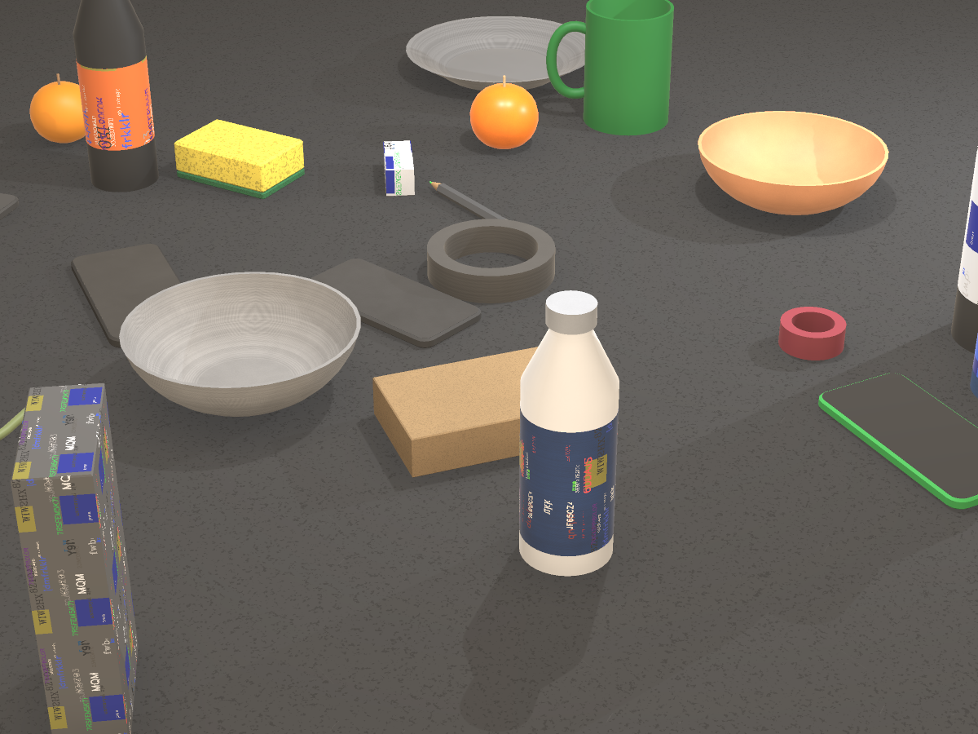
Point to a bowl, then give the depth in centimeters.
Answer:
(240,341), 133.6 centimeters

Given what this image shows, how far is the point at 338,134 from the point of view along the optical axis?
1701mm

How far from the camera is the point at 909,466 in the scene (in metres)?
1.191

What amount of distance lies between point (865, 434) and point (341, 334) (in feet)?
1.241

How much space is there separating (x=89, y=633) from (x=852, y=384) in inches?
23.64

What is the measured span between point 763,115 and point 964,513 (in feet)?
1.857

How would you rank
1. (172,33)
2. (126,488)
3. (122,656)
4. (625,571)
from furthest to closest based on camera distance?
(172,33), (126,488), (625,571), (122,656)

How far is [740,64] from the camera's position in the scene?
1857 mm

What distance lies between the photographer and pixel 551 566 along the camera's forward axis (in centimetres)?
109.8

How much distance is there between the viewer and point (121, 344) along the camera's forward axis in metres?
1.249

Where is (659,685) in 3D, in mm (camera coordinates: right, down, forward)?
(96, 180, 1012)

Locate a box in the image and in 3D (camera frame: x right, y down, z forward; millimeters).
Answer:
[453,412], at (-24, 30, 1207)

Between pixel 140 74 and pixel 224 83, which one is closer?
pixel 140 74

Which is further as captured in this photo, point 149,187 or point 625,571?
point 149,187

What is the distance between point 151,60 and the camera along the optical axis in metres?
1.871

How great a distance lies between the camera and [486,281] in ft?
4.583

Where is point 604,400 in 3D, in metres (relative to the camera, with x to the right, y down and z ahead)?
(0.067, 0.020, 1.045)

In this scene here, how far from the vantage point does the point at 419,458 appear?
1.188 meters

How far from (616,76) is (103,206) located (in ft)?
1.590
